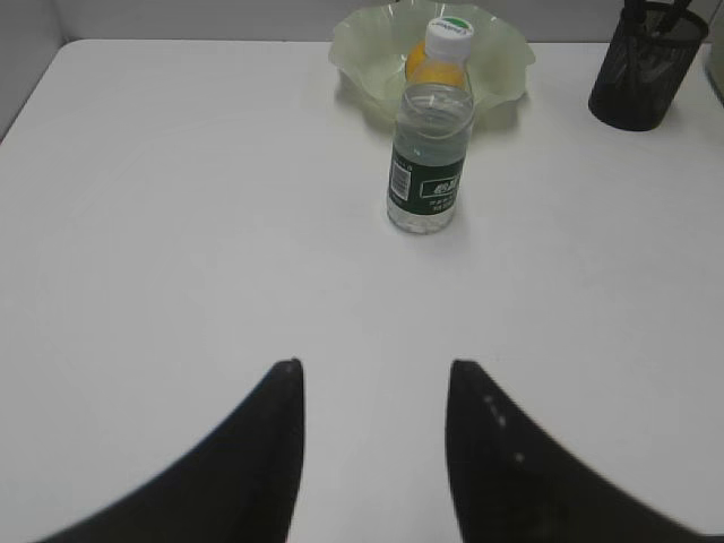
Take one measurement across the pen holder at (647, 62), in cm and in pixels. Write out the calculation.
True span ~ 7.5 cm
Edges: (607, 52), (681, 80)
Apparent span = sqrt((681 - 607)**2 + (80 - 52)**2) = 79 px
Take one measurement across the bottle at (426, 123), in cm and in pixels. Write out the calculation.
True span ~ 5.4 cm
Edges: (398, 118), (470, 132)
Apparent span = sqrt((470 - 398)**2 + (132 - 118)**2) = 73 px
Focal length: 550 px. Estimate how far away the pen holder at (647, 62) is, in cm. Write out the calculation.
Distance from the camera = focal length * true span / apparent span = 550 * 7.5 / 79 = 52.2 cm
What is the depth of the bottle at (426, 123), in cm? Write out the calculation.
Distance from the camera = focal length * true span / apparent span = 550 * 5.4 / 73 = 40.7 cm
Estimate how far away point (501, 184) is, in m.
0.522
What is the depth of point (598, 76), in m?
0.593
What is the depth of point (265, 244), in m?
0.461
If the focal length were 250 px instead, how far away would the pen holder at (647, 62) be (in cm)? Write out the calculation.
Distance from the camera = focal length * true span / apparent span = 250 * 7.5 / 79 = 23.7 cm
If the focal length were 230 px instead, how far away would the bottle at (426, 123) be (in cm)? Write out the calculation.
Distance from the camera = focal length * true span / apparent span = 230 * 5.4 / 73 = 17.0 cm
